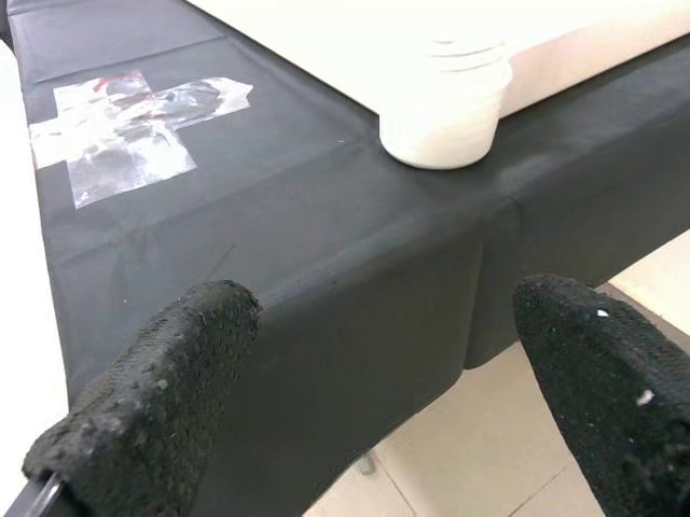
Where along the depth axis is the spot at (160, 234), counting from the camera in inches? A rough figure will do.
approximately 8 inches
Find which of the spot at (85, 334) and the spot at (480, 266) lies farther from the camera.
the spot at (480, 266)
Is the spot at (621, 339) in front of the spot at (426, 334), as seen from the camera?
yes
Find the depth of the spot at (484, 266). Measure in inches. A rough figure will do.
approximately 9 inches
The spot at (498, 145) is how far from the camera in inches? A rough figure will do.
approximately 9 inches
